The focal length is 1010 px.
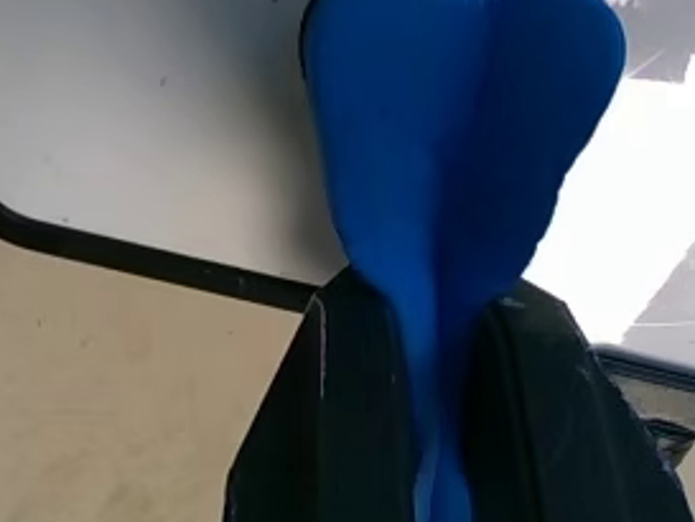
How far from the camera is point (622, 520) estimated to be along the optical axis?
0.084 m

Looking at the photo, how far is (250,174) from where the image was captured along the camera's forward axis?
0.432ft

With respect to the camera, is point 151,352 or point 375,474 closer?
point 375,474

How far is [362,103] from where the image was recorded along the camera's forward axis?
106 millimetres

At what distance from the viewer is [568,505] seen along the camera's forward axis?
85mm

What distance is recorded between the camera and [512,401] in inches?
3.77

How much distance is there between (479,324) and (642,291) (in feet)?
0.135

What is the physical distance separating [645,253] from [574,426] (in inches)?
2.04

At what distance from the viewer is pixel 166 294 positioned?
18.1 cm

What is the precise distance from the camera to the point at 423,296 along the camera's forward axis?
11.2 cm

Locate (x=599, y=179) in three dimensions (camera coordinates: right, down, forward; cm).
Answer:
(3.3, -1.1, 13.0)

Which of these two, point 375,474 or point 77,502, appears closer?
point 375,474

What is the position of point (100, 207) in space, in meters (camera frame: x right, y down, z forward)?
(-0.034, -0.007, 0.136)

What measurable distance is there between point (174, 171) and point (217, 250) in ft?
0.048

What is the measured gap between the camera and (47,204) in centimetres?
13.6

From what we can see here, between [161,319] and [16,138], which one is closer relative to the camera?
[16,138]

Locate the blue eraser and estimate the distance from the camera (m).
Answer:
[464,103], 0.107 m
